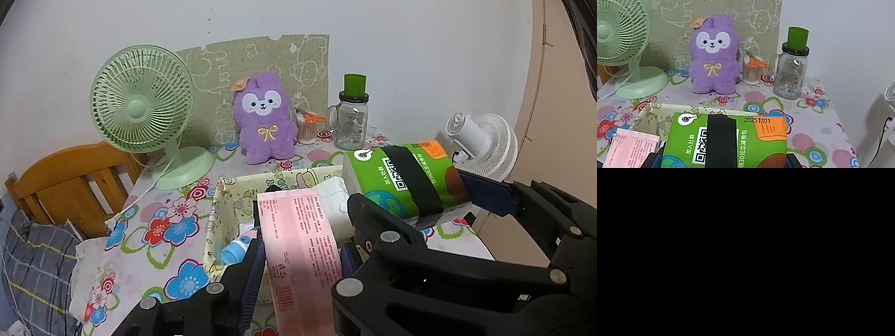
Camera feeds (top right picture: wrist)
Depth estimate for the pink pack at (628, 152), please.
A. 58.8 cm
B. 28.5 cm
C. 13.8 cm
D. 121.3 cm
C. 13.8 cm
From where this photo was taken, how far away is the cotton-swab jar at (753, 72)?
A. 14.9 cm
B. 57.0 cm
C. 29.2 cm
B. 57.0 cm
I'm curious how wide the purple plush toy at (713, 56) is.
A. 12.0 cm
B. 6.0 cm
A. 12.0 cm
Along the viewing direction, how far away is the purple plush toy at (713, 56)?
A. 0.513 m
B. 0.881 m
A. 0.513 m
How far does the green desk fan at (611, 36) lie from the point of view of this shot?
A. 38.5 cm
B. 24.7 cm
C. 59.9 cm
A. 38.5 cm
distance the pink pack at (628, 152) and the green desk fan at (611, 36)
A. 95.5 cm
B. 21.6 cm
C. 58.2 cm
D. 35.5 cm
D. 35.5 cm
